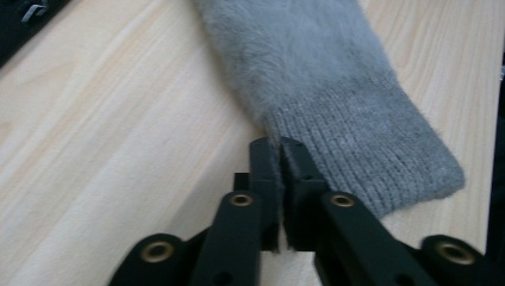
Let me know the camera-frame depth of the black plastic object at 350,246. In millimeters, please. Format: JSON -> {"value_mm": 66}
